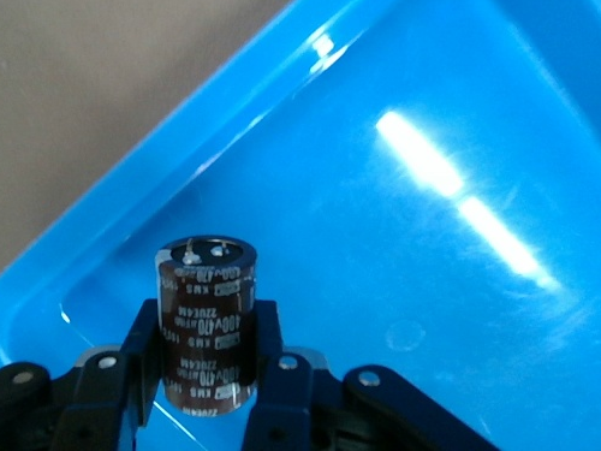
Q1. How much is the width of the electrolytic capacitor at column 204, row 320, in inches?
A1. about 1 inch

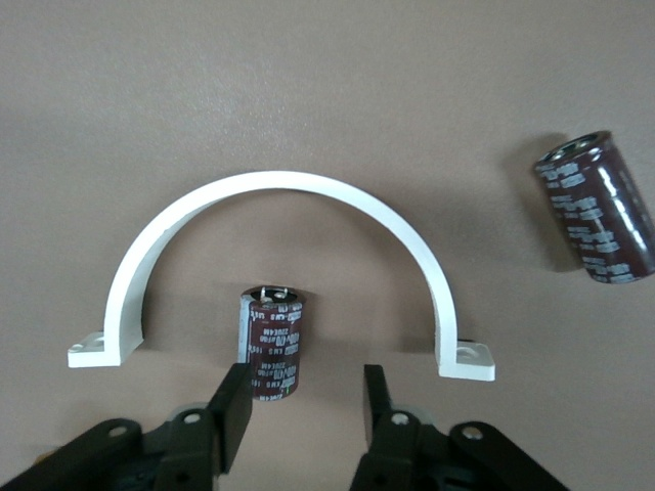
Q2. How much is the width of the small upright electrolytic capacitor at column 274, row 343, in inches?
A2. about 1 inch

